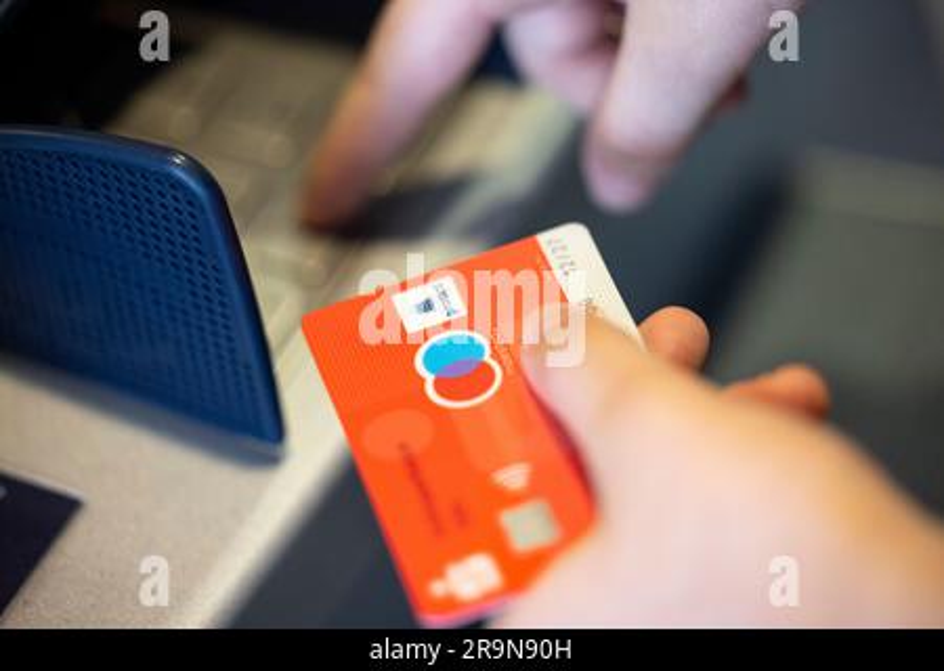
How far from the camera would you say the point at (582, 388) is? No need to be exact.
Around 30 centimeters

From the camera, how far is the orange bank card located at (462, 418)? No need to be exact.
Around 32 centimeters

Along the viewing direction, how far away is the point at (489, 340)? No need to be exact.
Around 33 centimeters

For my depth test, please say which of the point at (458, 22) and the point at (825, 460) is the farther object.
The point at (458, 22)

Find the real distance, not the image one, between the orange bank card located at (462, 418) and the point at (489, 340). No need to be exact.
Around 2 centimeters

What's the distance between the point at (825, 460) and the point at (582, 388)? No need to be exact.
Around 5 centimeters

